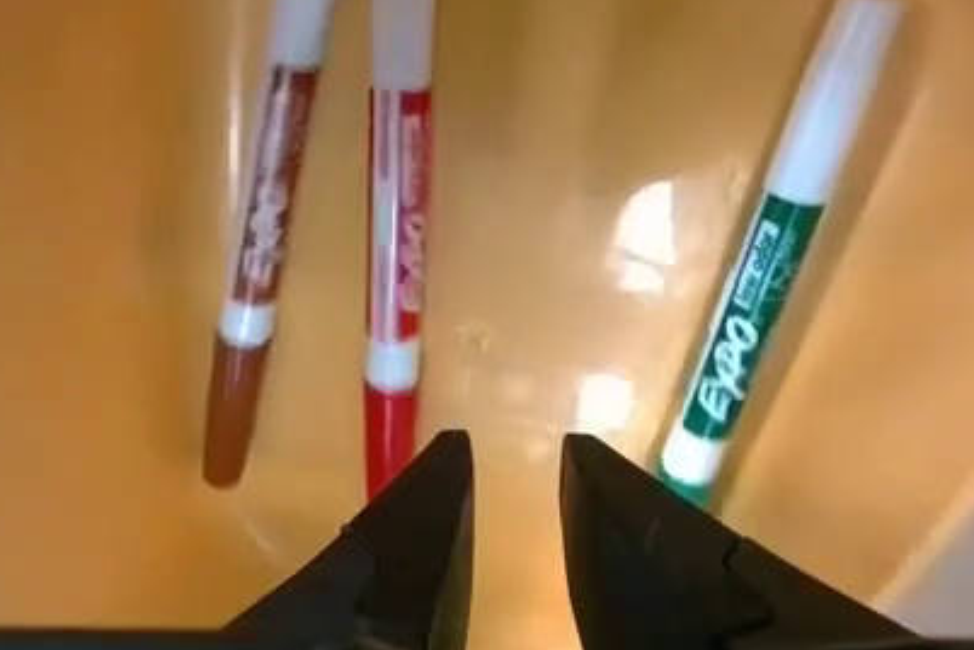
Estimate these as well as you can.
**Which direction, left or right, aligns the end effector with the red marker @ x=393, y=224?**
From what I can see, left.

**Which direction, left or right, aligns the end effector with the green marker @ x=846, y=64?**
From what I can see, right.

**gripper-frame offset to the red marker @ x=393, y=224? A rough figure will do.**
The gripper should go 0.02m to the left, 0.03m up and 0.04m forward.

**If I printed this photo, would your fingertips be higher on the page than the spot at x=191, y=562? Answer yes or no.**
Yes.

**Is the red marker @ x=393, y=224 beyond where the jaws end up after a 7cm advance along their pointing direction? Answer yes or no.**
no

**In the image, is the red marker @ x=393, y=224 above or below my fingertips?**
In the image, the red marker @ x=393, y=224 is above the fingertips.

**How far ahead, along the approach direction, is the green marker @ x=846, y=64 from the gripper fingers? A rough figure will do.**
Approx. 0.02m.

